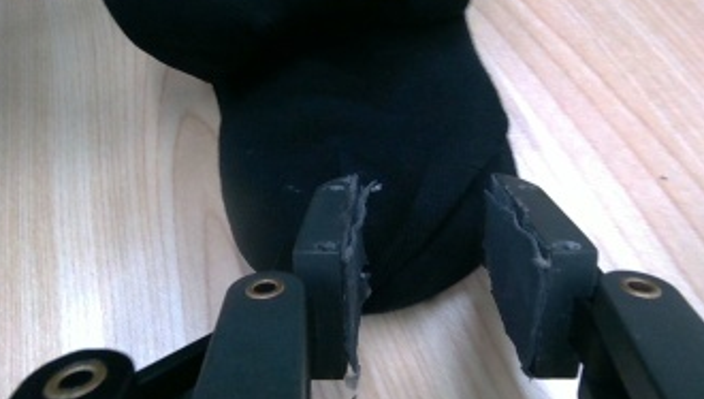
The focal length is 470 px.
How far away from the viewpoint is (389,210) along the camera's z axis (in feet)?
0.31

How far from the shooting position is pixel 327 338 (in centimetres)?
7.5

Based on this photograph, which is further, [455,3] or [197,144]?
[197,144]

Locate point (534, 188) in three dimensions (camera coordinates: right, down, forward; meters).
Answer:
(0.035, -0.002, 0.086)

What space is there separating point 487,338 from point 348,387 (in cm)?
3.5

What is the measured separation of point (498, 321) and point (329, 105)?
0.07 metres

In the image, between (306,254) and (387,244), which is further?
(387,244)

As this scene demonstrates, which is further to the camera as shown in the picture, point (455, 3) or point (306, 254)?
point (455, 3)

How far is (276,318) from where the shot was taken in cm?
6.3

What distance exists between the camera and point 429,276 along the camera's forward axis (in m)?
0.10

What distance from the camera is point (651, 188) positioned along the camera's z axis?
11.9 cm

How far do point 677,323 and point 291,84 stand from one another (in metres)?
0.10

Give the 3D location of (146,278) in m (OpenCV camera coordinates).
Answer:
(-0.057, 0.022, 0.134)

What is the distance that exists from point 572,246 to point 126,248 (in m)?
0.12

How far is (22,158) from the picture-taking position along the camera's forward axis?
0.16 metres

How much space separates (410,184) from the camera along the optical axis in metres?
0.10

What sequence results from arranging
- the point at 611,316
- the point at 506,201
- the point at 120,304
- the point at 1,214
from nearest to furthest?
the point at 611,316 → the point at 506,201 → the point at 120,304 → the point at 1,214

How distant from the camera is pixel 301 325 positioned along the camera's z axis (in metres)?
0.06

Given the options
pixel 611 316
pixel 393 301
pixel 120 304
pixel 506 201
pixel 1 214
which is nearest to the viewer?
pixel 611 316

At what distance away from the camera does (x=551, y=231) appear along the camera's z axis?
0.07 metres

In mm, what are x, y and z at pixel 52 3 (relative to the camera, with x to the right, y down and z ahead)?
(-120, -79, 194)

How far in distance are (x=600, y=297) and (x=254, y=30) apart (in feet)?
0.31

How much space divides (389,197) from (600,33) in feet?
0.34
